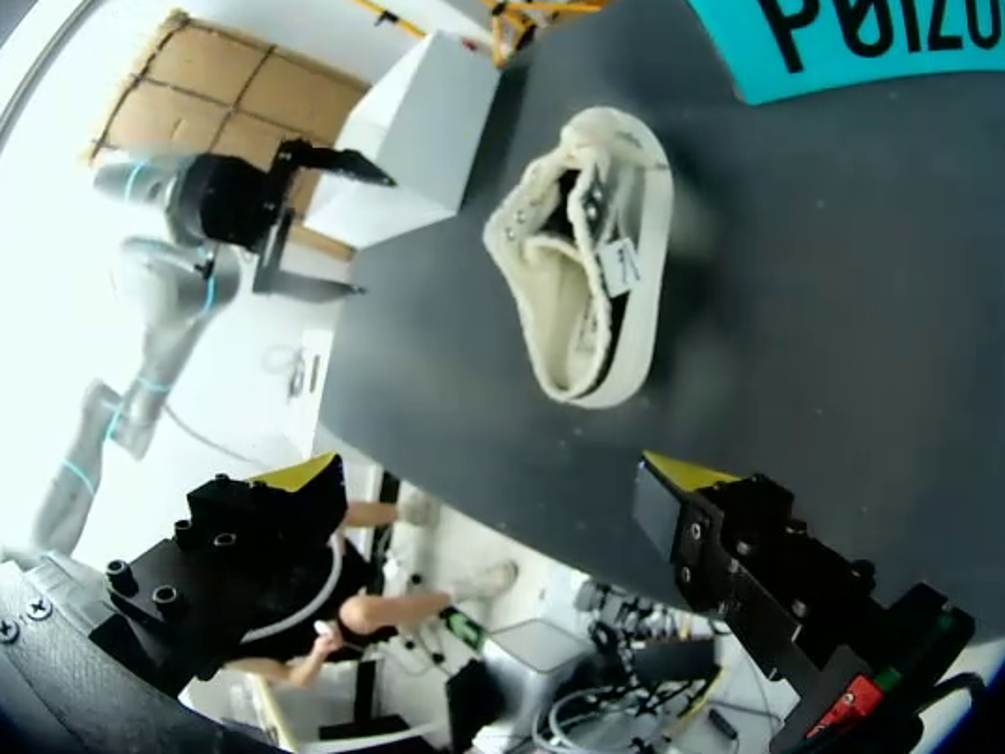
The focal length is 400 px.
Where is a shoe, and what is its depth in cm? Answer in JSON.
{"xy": [614, 229], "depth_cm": 25.6}
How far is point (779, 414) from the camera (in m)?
0.19
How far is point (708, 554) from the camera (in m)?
0.06
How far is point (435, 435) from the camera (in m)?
0.44
